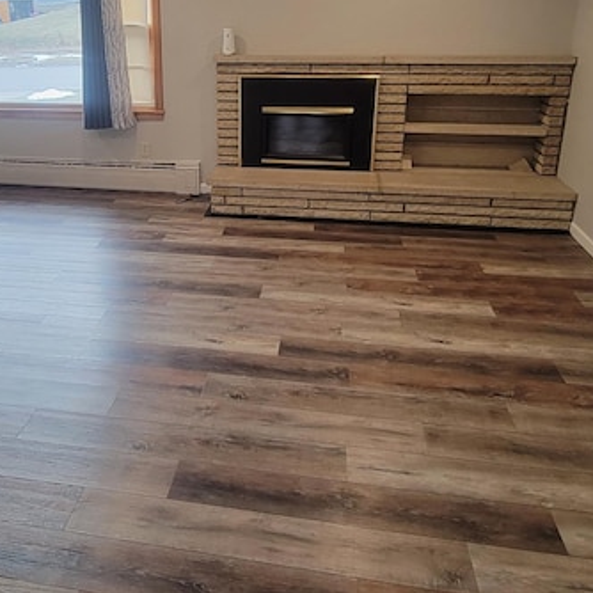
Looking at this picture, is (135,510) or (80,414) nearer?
(135,510)

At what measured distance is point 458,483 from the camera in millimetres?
2241

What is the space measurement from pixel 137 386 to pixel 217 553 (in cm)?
88

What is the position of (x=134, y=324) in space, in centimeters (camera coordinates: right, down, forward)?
(-82, 13, 304)

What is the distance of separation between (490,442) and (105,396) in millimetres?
1467

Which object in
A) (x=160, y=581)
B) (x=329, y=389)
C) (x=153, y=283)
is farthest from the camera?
(x=153, y=283)

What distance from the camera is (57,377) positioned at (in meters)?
2.61

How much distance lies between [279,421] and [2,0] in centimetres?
427

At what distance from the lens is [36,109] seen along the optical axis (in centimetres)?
478

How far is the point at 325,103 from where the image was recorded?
446 centimetres

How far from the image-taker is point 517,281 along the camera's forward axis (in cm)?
368

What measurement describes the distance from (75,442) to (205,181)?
119 inches

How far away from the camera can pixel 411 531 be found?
205 cm

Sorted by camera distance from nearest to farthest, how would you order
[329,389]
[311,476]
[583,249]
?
[311,476], [329,389], [583,249]

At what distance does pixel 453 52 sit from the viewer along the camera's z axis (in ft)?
14.5

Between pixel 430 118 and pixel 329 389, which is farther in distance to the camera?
pixel 430 118

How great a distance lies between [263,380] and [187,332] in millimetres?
524

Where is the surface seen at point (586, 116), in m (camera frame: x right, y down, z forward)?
(1.84, -1.18, 4.11)

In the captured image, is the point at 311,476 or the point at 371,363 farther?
the point at 371,363

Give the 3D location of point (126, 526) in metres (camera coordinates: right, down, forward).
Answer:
(-0.53, 0.69, 1.97)

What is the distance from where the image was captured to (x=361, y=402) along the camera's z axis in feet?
8.54

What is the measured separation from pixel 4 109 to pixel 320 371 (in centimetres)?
379

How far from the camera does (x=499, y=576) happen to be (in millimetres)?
1940
